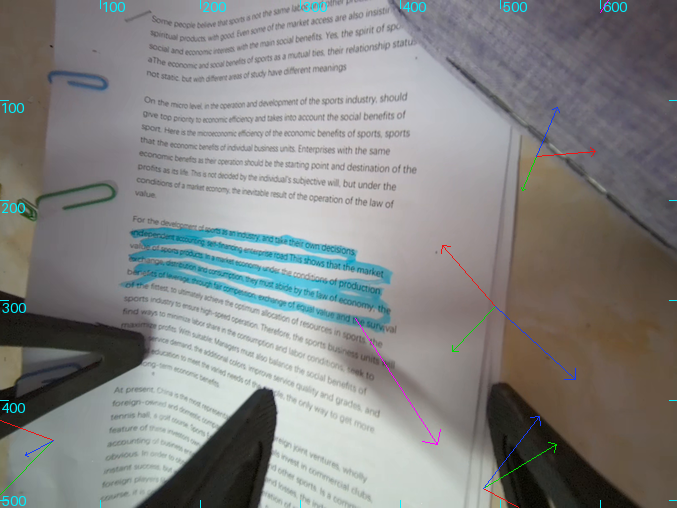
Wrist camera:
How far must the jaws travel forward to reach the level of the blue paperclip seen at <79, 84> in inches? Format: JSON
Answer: {"result_in": 5.1}
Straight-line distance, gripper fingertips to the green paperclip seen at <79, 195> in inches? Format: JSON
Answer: {"result_in": 8.3}
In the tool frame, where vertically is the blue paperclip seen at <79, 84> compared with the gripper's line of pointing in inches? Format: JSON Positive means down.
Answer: {"down_in": -3.7}
